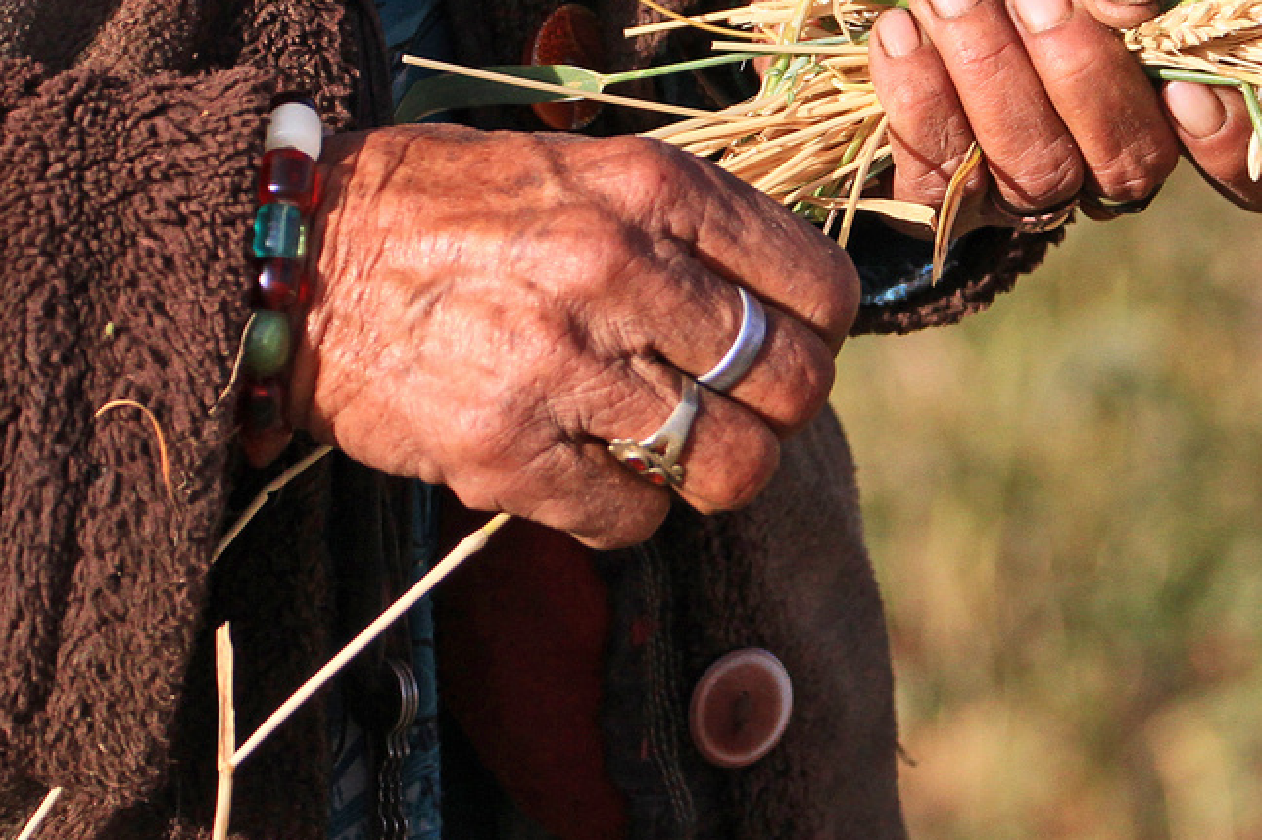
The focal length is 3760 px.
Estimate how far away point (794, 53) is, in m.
0.862
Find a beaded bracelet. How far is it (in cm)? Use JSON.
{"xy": [279, 279], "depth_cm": 70.6}
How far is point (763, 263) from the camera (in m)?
0.734
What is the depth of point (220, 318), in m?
0.698
